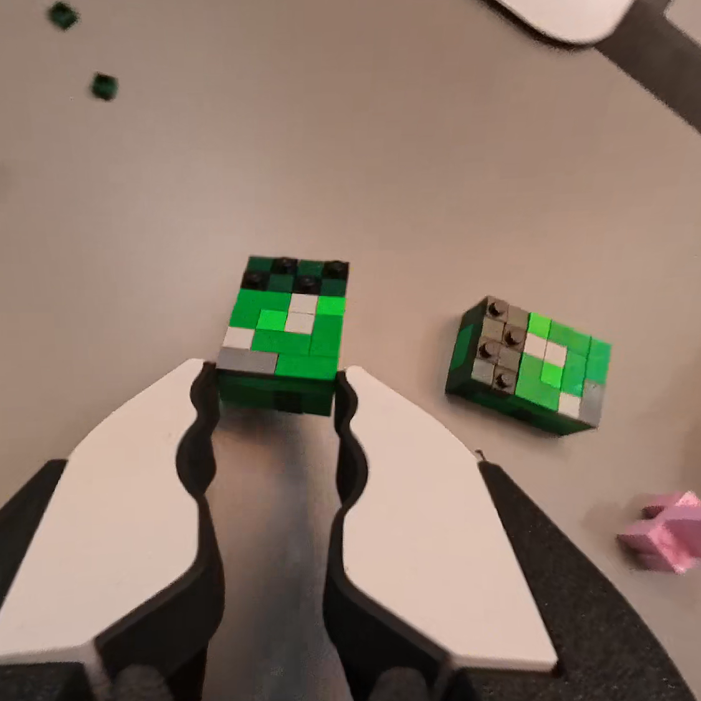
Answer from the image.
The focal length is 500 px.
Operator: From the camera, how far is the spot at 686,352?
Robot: Around 8.9 in
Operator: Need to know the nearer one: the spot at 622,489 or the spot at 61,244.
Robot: The spot at 61,244
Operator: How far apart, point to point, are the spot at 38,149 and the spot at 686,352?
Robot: Around 10.2 in
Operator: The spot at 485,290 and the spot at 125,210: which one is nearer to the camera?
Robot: The spot at 125,210
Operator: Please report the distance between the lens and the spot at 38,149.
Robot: Around 6.7 in
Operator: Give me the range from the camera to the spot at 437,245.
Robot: Around 8.2 in
